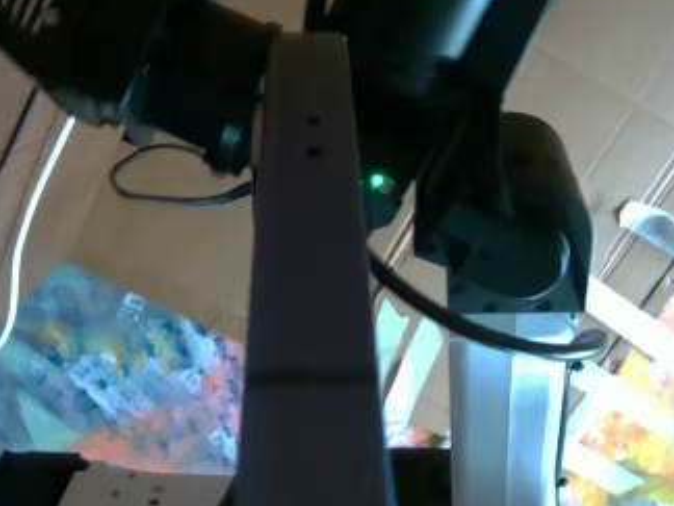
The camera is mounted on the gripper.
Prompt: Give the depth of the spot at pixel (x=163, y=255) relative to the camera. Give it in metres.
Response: 1.008 m

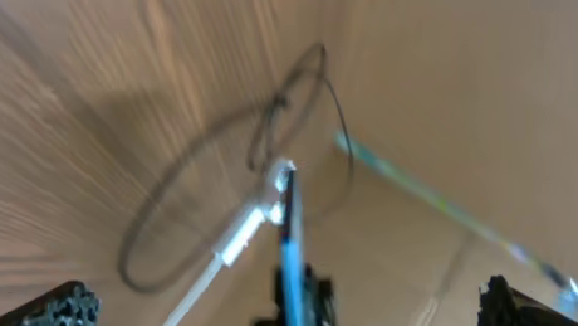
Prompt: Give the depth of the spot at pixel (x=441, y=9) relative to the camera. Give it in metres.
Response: 0.601 m

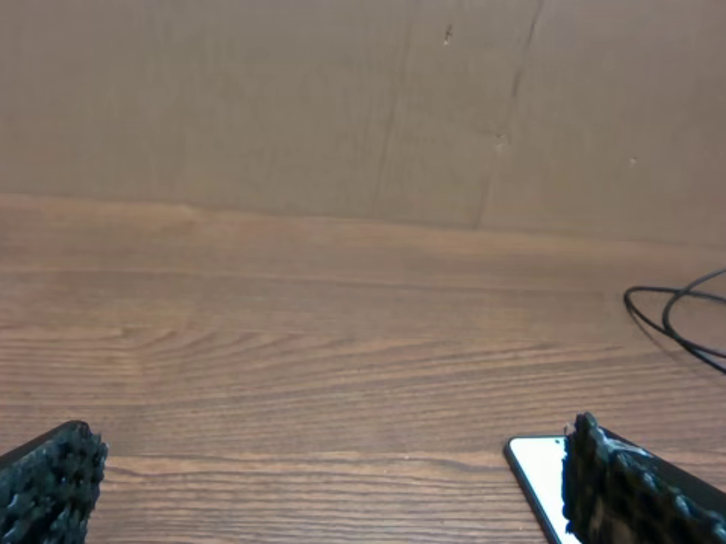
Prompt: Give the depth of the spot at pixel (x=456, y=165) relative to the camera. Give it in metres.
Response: 0.632 m

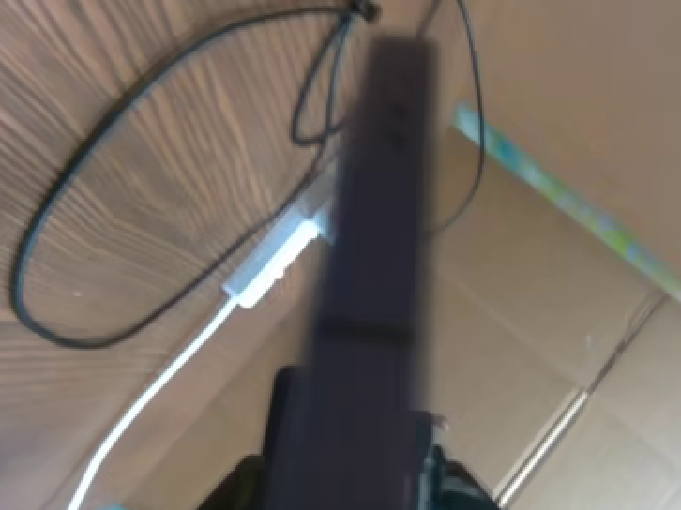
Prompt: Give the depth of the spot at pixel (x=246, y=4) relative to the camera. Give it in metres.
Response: 0.305 m

